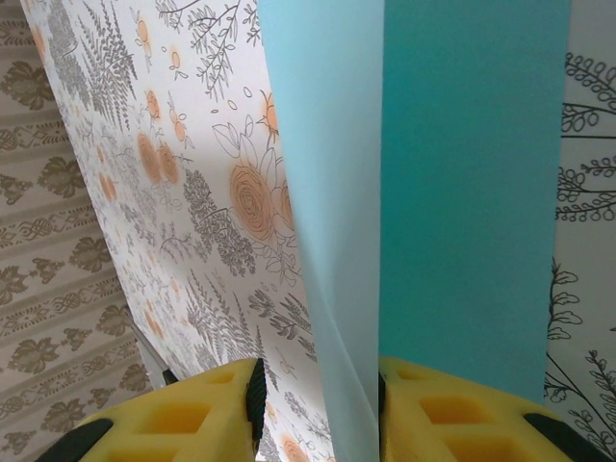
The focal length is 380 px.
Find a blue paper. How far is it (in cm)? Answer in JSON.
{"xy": [474, 91], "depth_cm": 8.8}
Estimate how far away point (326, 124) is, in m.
0.127
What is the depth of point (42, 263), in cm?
62.1
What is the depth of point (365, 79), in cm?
11.0
